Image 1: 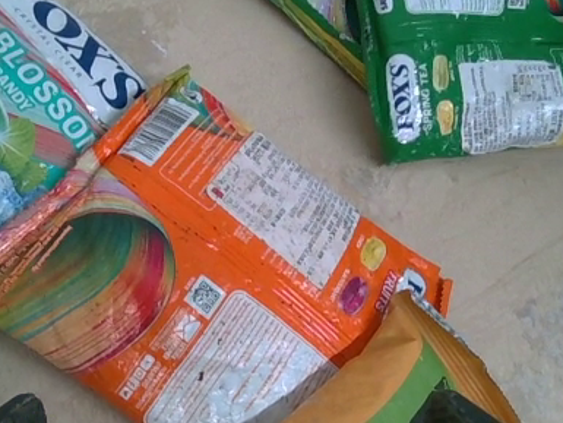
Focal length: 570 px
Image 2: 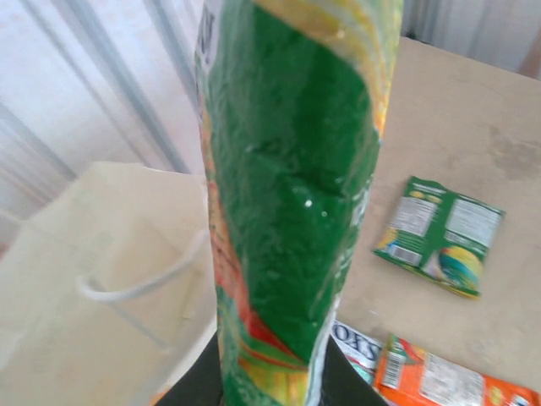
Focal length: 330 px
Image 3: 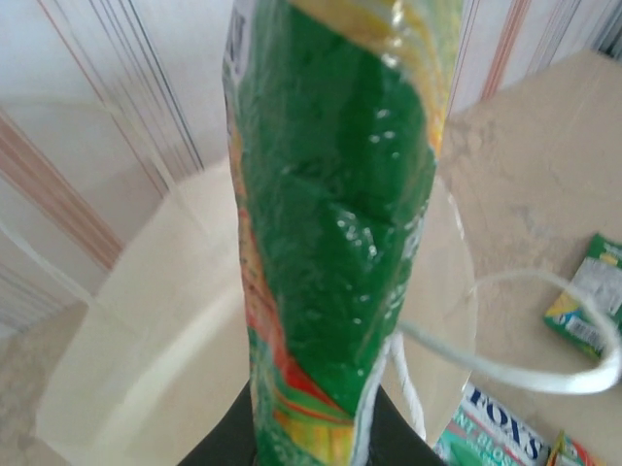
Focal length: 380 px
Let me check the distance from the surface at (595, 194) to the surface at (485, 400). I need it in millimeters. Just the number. 343
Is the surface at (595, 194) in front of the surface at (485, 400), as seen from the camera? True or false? False.
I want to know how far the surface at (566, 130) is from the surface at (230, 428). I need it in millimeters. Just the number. 685
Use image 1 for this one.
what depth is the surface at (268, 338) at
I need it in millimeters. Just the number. 207
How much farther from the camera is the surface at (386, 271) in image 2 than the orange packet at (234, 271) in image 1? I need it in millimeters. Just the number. 247
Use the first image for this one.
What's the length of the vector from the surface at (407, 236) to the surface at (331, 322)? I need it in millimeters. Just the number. 82
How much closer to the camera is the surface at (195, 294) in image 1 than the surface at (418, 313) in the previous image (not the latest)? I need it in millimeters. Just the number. 217
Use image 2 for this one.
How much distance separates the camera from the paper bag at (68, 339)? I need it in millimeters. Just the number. 328
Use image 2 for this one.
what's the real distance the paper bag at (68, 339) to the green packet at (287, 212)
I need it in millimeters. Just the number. 368
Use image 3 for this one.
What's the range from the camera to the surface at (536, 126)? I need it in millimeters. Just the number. 586
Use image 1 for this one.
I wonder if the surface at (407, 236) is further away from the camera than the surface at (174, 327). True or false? True.
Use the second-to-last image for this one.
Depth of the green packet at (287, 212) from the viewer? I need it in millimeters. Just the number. 54
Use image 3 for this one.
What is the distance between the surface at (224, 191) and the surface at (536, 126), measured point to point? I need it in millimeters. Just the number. 541
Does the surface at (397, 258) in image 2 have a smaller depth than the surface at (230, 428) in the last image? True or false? False.
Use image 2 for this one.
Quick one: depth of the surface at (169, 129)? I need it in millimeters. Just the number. 507
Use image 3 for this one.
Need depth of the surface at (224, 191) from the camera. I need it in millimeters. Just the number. 268
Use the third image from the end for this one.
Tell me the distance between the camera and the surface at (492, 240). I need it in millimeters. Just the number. 304
